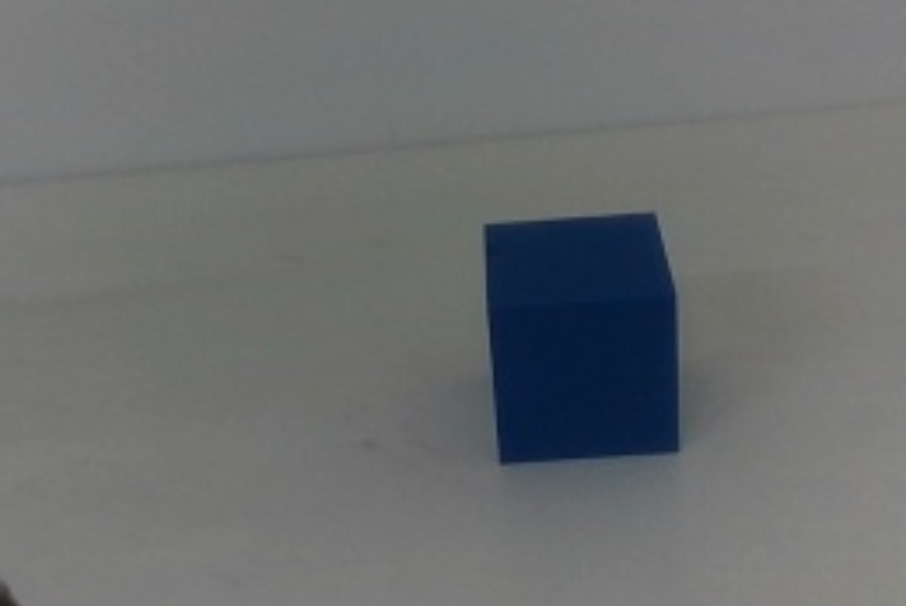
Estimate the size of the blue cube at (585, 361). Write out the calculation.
Real size ≈ 7.0 cm
Edges: (576, 220), (592, 458)
Size in the image = √((592 − 576)² + (458 − 220)²) = 239 px
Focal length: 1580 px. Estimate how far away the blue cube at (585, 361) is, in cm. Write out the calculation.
Distance from the camera = focal length × real size / size in the image = 1580 × 7.0 / 239 = 46.3 cm
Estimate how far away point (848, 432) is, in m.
0.453
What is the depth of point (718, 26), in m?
0.653
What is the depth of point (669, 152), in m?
0.645
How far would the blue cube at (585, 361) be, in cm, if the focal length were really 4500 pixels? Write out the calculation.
Distance from the camera = focal length × real size / size in the image = 4500 × 7.0 / 239 = 131.8 cm
